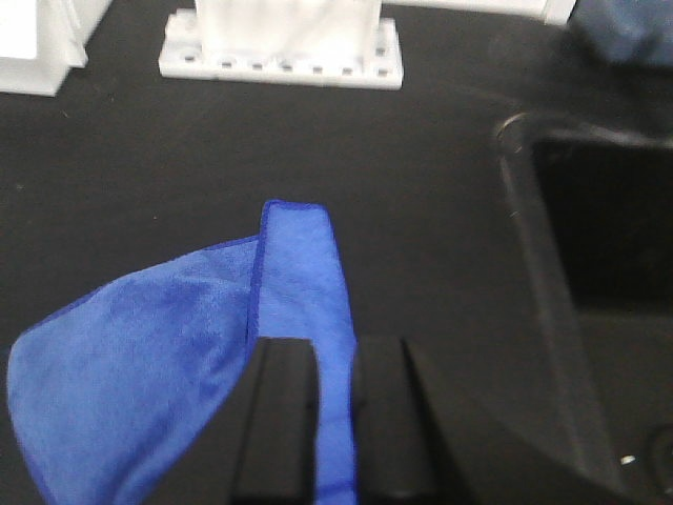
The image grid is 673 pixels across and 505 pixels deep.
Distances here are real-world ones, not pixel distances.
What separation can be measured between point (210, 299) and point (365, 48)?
289 millimetres

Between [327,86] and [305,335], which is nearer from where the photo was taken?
[305,335]

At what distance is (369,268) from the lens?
1.168 feet

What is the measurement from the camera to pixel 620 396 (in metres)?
0.611

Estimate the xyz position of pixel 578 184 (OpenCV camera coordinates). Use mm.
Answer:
(228, -48, 495)

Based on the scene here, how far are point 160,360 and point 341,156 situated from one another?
8.24 inches

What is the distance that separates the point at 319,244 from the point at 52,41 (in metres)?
0.274

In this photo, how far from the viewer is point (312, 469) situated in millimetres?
78

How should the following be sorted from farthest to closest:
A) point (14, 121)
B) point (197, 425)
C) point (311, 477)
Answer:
point (14, 121)
point (197, 425)
point (311, 477)

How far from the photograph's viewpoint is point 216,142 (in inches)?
16.53

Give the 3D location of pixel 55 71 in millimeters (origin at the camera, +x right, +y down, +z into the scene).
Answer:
(-233, -136, 433)

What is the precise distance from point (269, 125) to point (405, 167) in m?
0.119

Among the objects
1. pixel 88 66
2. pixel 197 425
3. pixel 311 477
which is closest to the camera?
pixel 311 477

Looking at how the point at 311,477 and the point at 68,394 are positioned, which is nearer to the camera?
the point at 311,477

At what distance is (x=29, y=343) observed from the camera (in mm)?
302

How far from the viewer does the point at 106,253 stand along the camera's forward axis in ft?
1.145

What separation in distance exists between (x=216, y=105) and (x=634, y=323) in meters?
0.562

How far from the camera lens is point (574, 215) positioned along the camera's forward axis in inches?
20.78

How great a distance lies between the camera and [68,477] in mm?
264

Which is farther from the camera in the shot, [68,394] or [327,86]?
[327,86]

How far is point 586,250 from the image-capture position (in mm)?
572

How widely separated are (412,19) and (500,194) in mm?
252

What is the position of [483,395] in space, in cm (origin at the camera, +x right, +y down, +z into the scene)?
(8.6, 9.4, 30.7)
